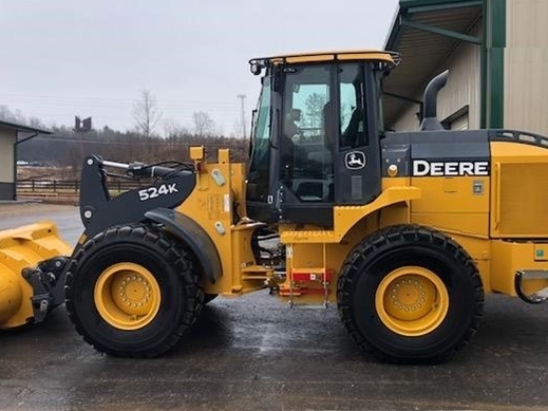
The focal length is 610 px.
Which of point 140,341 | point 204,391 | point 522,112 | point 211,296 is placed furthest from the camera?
point 522,112

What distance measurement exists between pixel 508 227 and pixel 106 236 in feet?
12.3

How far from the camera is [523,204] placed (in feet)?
18.7

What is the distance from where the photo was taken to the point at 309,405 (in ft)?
14.4

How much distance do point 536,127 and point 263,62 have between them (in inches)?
260

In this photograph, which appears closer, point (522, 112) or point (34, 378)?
point (34, 378)

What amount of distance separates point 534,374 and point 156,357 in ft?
10.7

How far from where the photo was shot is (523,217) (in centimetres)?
571

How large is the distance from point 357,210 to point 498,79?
246 inches

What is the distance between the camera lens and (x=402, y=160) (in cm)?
573

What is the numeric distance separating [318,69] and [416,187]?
143 centimetres

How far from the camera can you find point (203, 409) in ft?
14.3

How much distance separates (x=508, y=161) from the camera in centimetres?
566

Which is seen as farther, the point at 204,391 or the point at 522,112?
the point at 522,112

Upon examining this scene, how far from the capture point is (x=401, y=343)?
17.2 feet

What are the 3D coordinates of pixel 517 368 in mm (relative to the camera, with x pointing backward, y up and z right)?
(-5222, -1390, 2085)

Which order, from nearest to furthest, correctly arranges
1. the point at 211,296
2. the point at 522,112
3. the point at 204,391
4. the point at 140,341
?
the point at 204,391 → the point at 140,341 → the point at 211,296 → the point at 522,112

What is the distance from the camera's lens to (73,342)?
6.08 m

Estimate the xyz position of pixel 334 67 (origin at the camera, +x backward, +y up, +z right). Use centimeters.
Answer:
(-567, 128, 56)

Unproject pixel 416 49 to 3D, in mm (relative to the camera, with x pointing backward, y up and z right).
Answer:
(-14147, 3603, 3287)

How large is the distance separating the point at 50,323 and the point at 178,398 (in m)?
2.79

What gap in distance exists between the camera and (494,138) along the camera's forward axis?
582 cm

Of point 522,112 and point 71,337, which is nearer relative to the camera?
point 71,337
